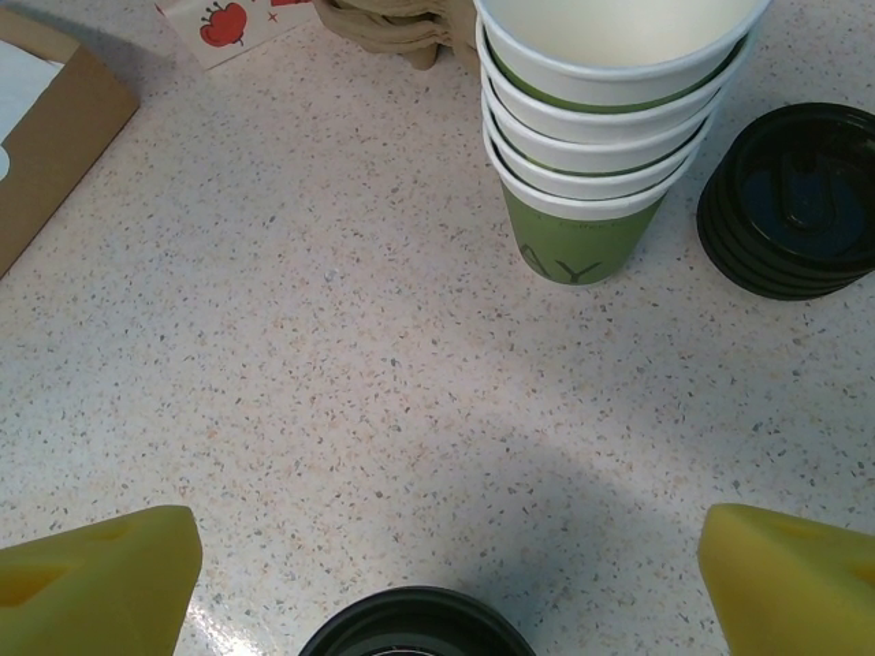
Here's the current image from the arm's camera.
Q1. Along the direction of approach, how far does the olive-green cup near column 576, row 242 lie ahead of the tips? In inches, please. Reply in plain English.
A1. To be level with the olive-green cup near column 576, row 242, the gripper must still advance 6.5 inches.

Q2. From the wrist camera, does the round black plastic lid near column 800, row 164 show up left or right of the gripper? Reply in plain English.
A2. Compared with the jaws, the round black plastic lid near column 800, row 164 is off to the right.

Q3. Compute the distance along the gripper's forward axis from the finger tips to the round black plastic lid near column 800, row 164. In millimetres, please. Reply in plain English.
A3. Depth-wise, along the approach, the round black plastic lid near column 800, row 164 lies in front of the fingers by 211 millimetres.

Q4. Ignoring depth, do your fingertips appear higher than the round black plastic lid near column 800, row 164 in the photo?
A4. No.

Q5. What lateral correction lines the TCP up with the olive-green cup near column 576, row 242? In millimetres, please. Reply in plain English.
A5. Lining my fingers up with the olive-green cup near column 576, row 242 takes a sideways move of 59 millimetres right.

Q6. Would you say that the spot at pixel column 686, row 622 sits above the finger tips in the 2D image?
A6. No.

